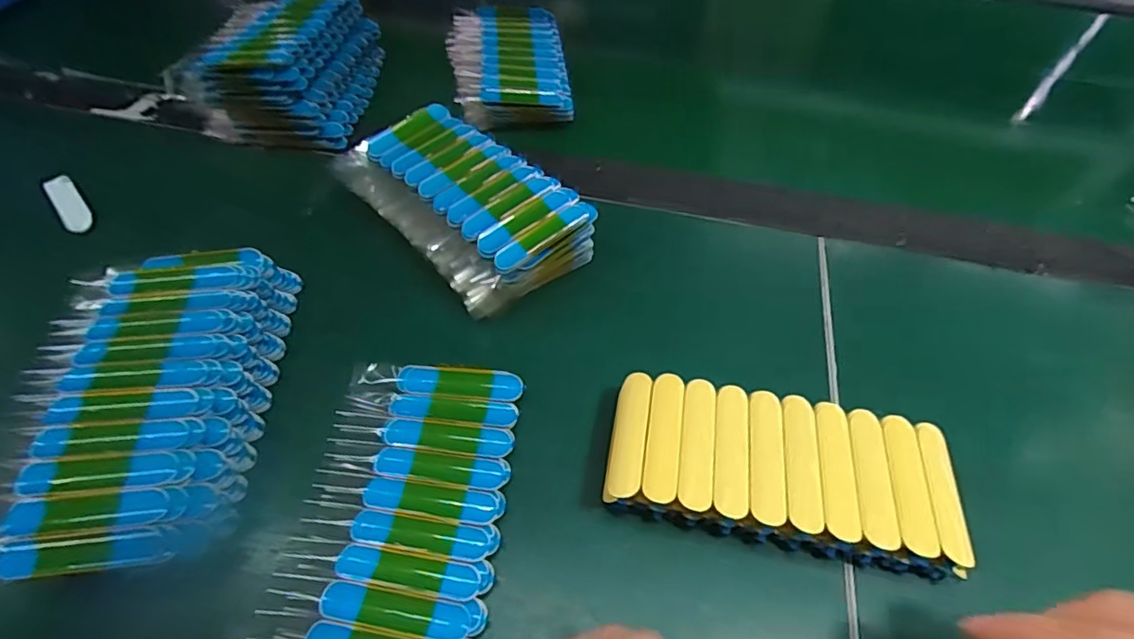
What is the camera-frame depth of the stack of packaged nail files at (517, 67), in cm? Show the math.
Edges: (449, 63), (566, 63)
Physical size parallel to the image plane ≈ 9.7 cm
Apparent size = 566 − 449 = 117 px
Focal length ≈ 570 px
Depth = focal length × physical size ÷ apparent size = 570 × 9.7 ÷ 117 = 47.3 cm
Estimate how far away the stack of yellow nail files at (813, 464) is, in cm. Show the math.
Edges: (609, 440), (963, 508)
Physical size parallel to the image plane ≈ 16.8 cm
Apparent size = √((963 − 609)² + (508 − 440)²) = 360 px
Depth = focal length × physical size ÷ apparent size = 570 × 16.8 ÷ 360 = 26.6 cm
